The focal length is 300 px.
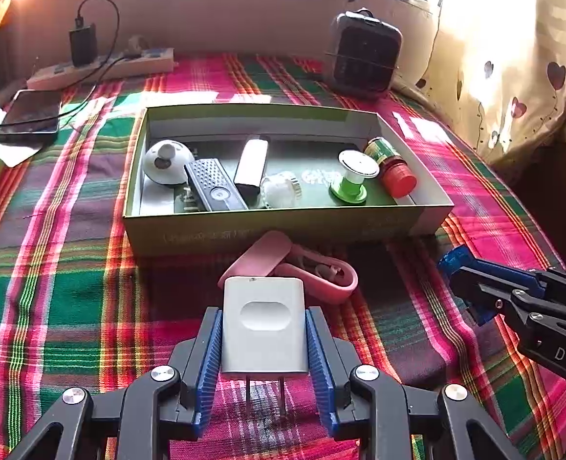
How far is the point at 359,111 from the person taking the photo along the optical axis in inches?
11.91

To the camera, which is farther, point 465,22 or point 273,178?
point 465,22

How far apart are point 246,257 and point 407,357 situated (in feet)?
0.377

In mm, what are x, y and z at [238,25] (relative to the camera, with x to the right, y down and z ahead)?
(-78, -400, 486)

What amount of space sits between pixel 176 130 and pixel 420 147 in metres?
0.304

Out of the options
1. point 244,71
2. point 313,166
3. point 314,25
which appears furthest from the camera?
point 314,25

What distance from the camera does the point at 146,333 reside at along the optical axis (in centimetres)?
14.4

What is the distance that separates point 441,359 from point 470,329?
0.141 ft

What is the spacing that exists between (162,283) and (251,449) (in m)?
0.106

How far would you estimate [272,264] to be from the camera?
0.165 metres

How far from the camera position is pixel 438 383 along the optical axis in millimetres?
151

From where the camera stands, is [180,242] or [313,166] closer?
[180,242]

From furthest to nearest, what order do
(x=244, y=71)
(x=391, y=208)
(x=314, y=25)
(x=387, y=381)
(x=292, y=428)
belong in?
(x=314, y=25)
(x=244, y=71)
(x=391, y=208)
(x=292, y=428)
(x=387, y=381)

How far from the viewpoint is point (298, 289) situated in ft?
0.390

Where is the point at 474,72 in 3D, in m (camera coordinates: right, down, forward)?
(0.422, -0.341, 0.490)

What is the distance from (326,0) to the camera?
476 millimetres

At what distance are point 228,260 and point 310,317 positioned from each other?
89mm

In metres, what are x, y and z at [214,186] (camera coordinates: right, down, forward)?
(-0.045, -0.029, 0.195)

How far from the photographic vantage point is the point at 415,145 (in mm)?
365

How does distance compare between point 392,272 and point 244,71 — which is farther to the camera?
point 244,71

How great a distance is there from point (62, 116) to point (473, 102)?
743 mm

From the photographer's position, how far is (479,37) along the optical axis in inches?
17.46

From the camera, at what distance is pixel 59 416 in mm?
48
